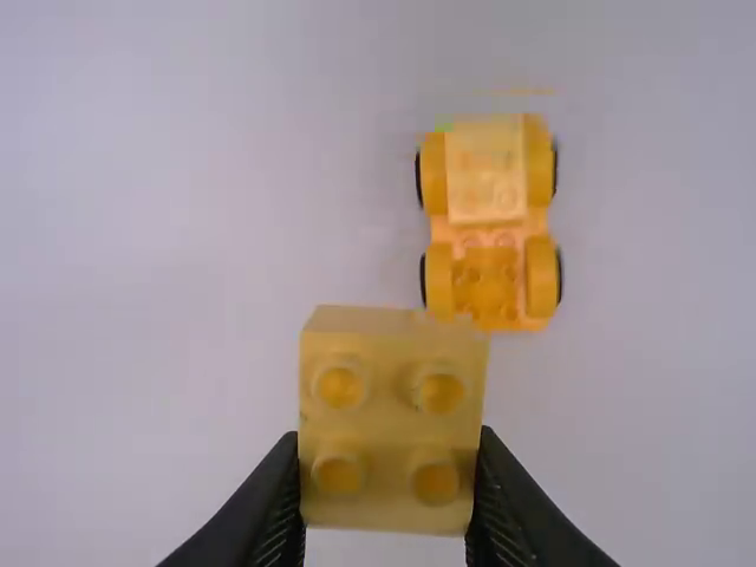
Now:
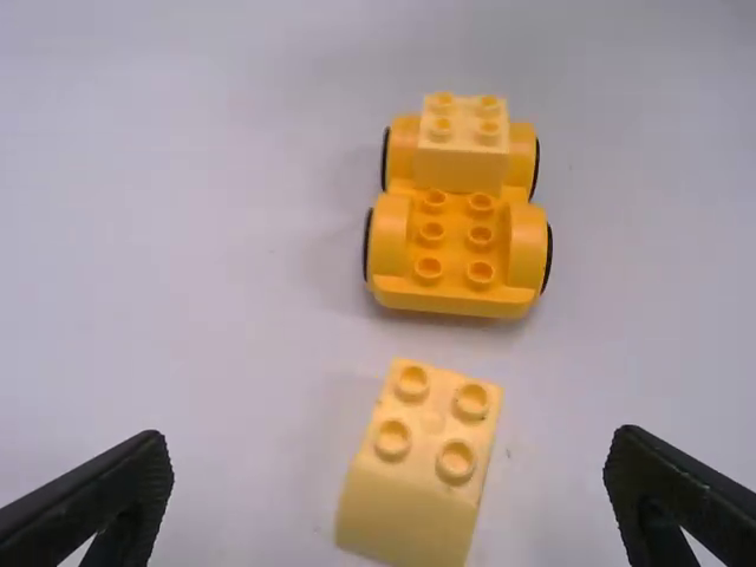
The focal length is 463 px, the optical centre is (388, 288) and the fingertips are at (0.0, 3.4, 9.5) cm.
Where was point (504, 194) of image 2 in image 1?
[526, 217]
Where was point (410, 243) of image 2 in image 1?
[457, 286]
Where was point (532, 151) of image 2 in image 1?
[549, 168]
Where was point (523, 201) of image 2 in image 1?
[542, 220]
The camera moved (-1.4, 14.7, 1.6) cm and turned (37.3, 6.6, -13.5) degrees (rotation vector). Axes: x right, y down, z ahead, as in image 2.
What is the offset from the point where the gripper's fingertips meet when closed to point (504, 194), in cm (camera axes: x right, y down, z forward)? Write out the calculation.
Same point in image 1: (526, 217)
Lens distortion: small
Without the rotation = (526, 217) rotated by (-37.3, -6.6, 13.5) degrees = (459, 569)
Disparity in y = 569 − 194 = 375 px
Pixels from centre = 569 − 288 = 281 px
Depth = (focal length × move down − pixels from centre × move ahead) ÷ disparity = (463 × 14.7 − 281 × 1.6) ÷ 375 = (6806.1 − 449.6) ÷ 375 = 6356.5 ÷ 375 = 17.0 cm
Right of the camera = (x − centre x) × depth ÷ focal length = (504 − 388) × 17.0 ÷ 463 = 4.3 cm
Down from the camera = (y − centre y) × depth ÷ focal length = (194 − 288) × 17.0 ÷ 463 = -3.5 cm
Offset = (right, down, depth) − fingertips = (4.3, -3.5, 17.0) − (0.0, 3.4, 9.5) = (4.3, -6.9, 7.5) cm
Is that point where the fingertips would close? no
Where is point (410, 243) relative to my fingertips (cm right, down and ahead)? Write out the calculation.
Same point in image 1: (457, 286)
Lens distortion: small
Without the rotation = (457, 286) rotated by (-37.3, -6.6, 13.5) degrees = (368, 648)
Disparity in y = 648 − 243 = 405 px
Pixels from centre = 648 − 288 = 360 px
Depth = (focal length × move down − pixels from centre × move ahead) ÷ disparity = (463 × 14.7 − 360 × 1.6) ÷ 405 = (6806.1 − 576) ÷ 405 = 6230.1 ÷ 405 = 15.4 cm
Right of the camera = (x − centre x) × depth ÷ focal length = (410 − 388) × 15.4 ÷ 463 = 0.7 cm
Down from the camera = (y − centre y) × depth ÷ focal length = (243 − 288) × 15.4 ÷ 463 = -1.5 cm
Offset = (right, down, depth) − fingertips = (0.7, -1.5, 15.4) − (0.0, 3.4, 9.5) = (0.7, -4.9, 5.9) cm
Is that point where the fingertips would close? no
